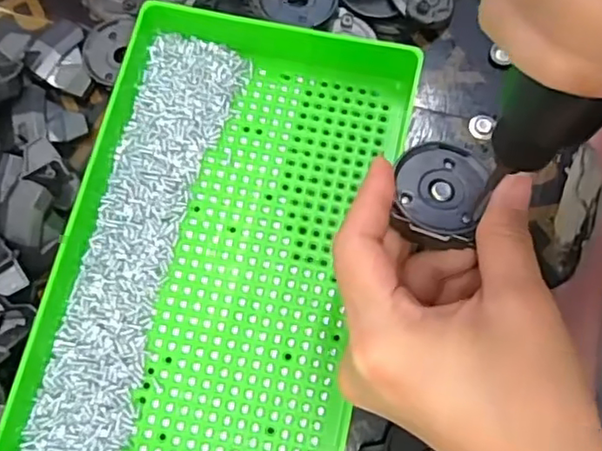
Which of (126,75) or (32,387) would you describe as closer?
(32,387)

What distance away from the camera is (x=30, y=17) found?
14.53 inches

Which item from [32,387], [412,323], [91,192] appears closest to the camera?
[412,323]

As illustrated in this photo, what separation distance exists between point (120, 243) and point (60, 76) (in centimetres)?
10.8

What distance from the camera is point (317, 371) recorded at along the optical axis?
0.290 m

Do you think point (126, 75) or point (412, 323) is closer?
point (412, 323)

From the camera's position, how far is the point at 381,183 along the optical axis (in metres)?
0.240

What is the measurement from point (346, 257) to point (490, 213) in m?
0.062

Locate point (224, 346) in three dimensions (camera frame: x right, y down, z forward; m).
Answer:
(-0.037, 0.059, 0.295)

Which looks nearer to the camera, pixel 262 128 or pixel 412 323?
pixel 412 323

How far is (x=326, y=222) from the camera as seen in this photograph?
31.2cm

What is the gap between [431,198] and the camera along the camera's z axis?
250 mm

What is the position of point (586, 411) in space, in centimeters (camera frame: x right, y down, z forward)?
(9.5, 6.2, 20.0)

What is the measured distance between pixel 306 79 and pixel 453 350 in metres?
0.189

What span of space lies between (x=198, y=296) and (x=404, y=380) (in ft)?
0.438

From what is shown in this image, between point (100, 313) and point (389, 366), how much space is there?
0.157 metres

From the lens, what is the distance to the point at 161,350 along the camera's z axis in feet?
0.973

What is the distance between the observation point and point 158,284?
0.995ft

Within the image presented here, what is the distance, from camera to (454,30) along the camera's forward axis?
35.3 centimetres

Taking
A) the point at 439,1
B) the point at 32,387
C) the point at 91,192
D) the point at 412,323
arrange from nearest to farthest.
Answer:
the point at 412,323, the point at 32,387, the point at 91,192, the point at 439,1

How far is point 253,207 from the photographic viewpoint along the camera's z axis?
0.316 metres

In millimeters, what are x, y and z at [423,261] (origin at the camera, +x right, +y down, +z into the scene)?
(51, 15, 254)

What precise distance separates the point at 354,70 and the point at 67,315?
19.4 centimetres
